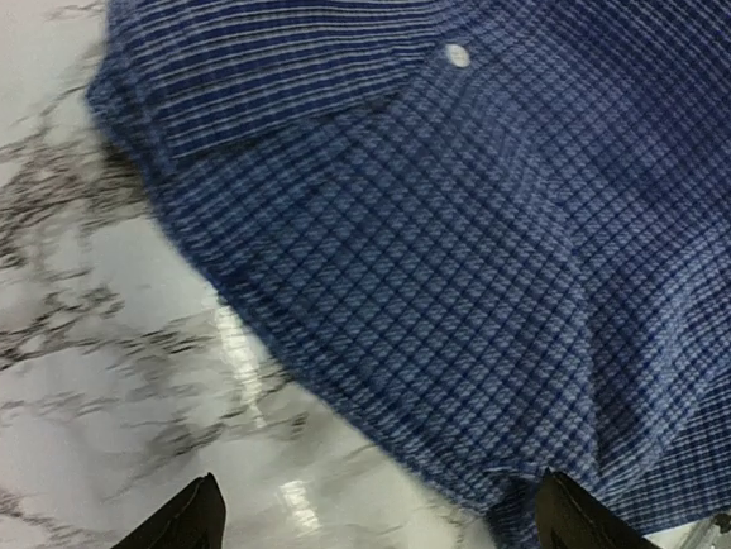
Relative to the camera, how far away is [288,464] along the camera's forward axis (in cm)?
15.0

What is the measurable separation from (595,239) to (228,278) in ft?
0.51

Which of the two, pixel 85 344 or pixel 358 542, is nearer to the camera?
pixel 85 344

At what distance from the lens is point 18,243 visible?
0.392 ft

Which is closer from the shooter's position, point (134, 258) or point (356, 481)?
point (134, 258)

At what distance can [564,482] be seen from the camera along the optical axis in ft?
0.26

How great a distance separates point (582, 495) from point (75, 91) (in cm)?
20.9

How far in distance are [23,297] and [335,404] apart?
12.5 centimetres

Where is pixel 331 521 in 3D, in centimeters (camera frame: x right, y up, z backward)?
(-1.4, -10.0, -15.3)

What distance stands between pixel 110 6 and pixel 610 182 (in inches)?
9.36

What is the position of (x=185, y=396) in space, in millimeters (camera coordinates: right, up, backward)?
(-64, -43, -139)

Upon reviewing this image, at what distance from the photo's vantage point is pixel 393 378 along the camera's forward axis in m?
0.15

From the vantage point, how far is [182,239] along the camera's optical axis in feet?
0.47

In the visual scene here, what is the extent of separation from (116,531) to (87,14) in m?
0.21

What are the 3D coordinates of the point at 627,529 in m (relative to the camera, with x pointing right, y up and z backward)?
(0.049, -0.047, -0.059)

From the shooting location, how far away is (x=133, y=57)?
119mm

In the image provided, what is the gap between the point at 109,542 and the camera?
0.12 metres

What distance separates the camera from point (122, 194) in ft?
0.45

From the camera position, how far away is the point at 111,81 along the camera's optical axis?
0.12 meters

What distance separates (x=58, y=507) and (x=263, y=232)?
0.13 metres

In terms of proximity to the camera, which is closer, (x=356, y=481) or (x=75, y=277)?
(x=75, y=277)
